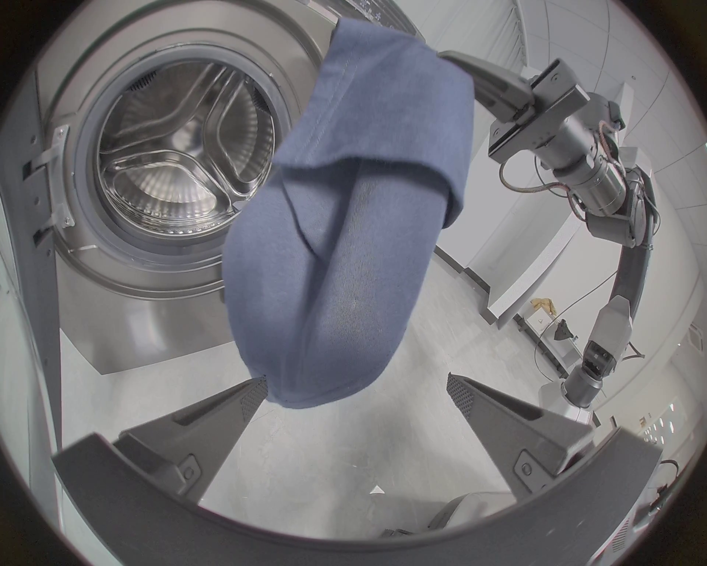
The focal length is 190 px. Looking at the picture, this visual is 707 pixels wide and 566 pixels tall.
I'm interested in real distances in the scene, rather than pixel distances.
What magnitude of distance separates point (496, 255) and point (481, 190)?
2.842 ft

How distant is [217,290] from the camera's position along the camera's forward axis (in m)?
0.33

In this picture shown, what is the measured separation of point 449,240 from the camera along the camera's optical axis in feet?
7.37

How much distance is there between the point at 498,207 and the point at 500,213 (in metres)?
0.07

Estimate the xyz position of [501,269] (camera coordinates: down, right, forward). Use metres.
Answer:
(-0.164, 1.966, 2.141)

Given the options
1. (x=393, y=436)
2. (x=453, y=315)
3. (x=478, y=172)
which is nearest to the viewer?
(x=393, y=436)

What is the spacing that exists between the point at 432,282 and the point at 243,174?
1494 millimetres

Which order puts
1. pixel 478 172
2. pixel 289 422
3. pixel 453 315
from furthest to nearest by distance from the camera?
1. pixel 478 172
2. pixel 453 315
3. pixel 289 422

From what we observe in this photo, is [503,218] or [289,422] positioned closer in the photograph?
[289,422]

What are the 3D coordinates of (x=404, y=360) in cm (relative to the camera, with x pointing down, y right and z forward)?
(32.4, 21.0, 74.0)

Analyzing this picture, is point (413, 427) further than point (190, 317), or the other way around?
point (413, 427)

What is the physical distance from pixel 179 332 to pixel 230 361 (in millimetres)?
167

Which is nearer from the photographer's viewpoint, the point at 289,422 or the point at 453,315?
the point at 289,422

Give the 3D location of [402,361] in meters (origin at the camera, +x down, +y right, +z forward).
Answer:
(0.324, 0.199, 0.730)

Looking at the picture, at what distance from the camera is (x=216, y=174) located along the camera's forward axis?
1.329ft

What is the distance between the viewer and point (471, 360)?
965 mm

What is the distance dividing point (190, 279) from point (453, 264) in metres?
2.59

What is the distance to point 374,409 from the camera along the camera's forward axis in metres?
0.53

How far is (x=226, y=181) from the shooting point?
44.4cm

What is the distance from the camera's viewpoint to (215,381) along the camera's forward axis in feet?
1.27

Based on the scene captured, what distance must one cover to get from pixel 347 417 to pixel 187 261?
0.54 metres

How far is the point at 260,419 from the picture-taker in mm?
376

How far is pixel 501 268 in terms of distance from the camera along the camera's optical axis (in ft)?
7.00
